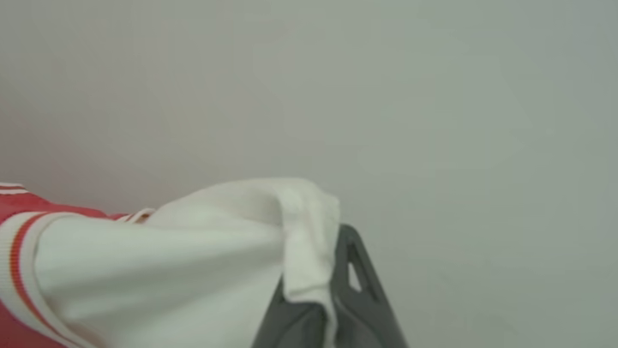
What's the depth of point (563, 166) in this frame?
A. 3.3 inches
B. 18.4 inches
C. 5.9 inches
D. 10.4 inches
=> D
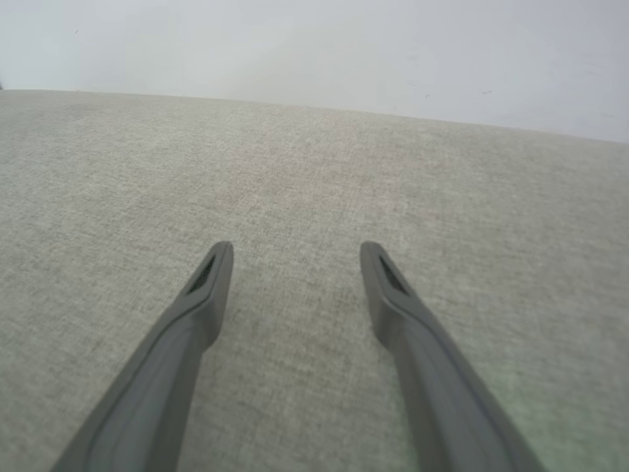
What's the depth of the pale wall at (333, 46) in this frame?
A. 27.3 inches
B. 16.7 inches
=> B
